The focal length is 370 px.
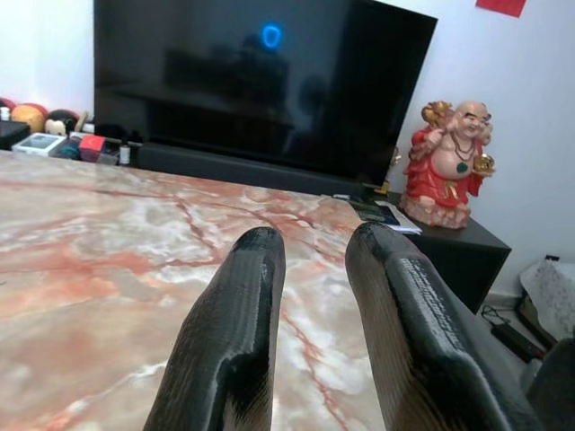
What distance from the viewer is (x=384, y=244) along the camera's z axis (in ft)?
0.274

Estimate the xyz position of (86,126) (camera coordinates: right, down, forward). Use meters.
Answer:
(-0.751, -0.322, 1.321)

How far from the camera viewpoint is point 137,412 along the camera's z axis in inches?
11.94

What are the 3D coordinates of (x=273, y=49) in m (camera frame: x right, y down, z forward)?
(-0.060, -0.541, 1.192)

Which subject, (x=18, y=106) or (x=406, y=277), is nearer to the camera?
(x=406, y=277)

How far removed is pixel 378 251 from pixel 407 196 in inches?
56.23

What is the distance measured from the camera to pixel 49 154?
1.061 meters

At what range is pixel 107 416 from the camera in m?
0.295

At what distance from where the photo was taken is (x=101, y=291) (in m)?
0.426

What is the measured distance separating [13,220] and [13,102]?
3.507 feet

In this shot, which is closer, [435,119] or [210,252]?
[210,252]

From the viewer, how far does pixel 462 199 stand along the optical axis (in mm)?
1401

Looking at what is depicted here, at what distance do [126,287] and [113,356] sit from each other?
4.28 inches

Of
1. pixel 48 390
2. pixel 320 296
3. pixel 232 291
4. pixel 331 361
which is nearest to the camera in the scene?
pixel 232 291

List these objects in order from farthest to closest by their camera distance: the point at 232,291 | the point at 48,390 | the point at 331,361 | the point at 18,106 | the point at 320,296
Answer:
1. the point at 18,106
2. the point at 320,296
3. the point at 331,361
4. the point at 48,390
5. the point at 232,291

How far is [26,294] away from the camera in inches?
15.72

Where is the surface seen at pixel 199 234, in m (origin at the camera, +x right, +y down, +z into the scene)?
(-0.151, 0.034, 0.590)

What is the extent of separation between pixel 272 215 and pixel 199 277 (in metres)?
0.264

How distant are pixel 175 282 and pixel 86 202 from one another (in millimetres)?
274

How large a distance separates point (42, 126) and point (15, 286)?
1130 mm

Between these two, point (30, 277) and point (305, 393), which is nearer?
point (305, 393)

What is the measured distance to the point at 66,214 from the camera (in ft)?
1.864

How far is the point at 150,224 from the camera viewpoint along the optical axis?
1.933 ft
